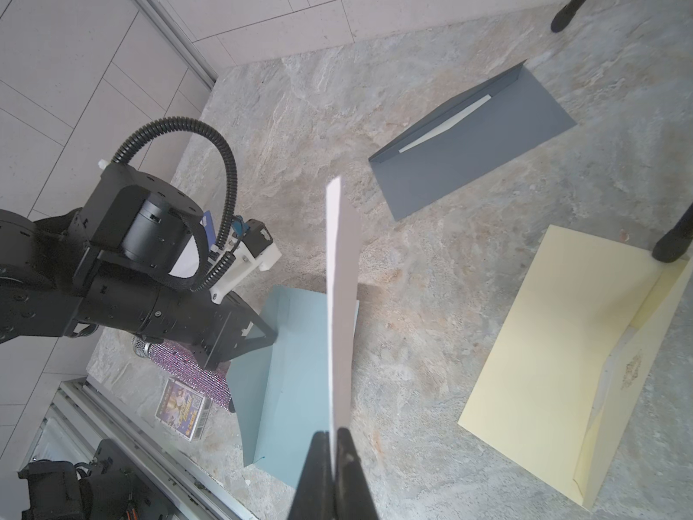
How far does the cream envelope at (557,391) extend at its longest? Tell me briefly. around 8.7 inches
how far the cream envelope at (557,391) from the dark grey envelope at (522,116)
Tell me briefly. Roughly 11.9 inches.
